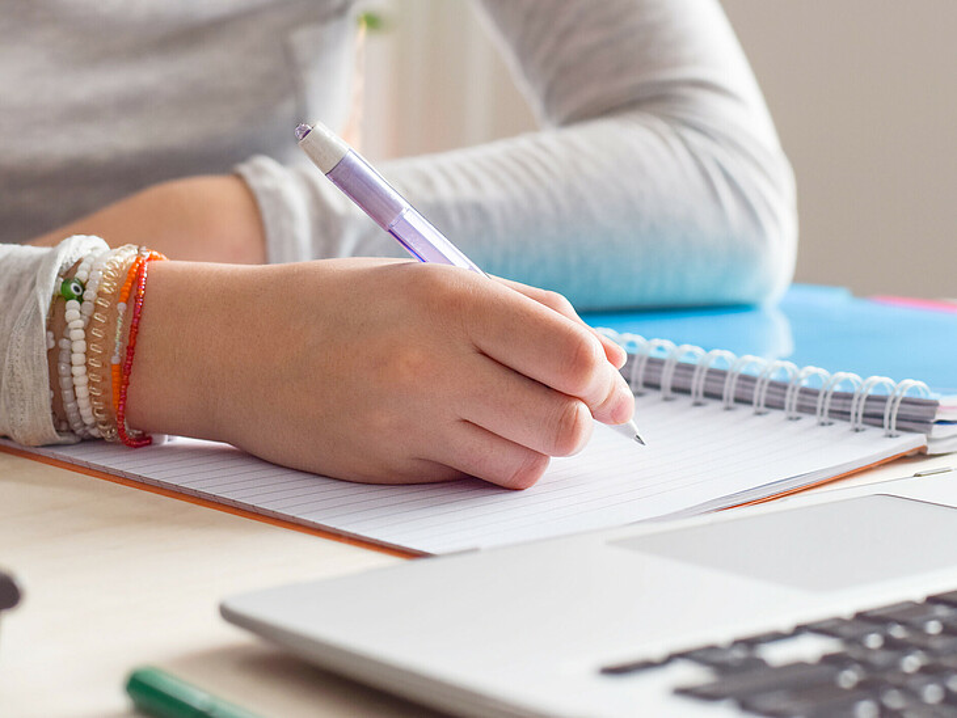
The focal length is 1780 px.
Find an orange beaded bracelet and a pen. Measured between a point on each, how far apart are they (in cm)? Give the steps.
Orange beaded bracelet: at (130, 346), depth ≈ 53.4 cm
Pen: at (386, 203), depth ≈ 52.5 cm
Offset in the image plane ≈ 8.8 cm
Depth offset = 53.4 − 52.5 = 0.9 cm
Distance = √(offset in the image plane² + depth offset²) = √(8.8² + 0.9²) = 8.8 cm
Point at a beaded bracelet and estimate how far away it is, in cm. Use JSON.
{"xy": [105, 337], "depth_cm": 53.6}
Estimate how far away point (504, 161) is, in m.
0.77
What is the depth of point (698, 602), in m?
0.38
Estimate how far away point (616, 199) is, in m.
0.77
